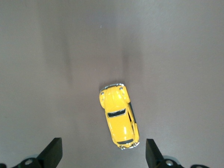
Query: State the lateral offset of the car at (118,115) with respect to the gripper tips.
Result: 1.7 centimetres right
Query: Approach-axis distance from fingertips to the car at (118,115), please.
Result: 5.1 centimetres
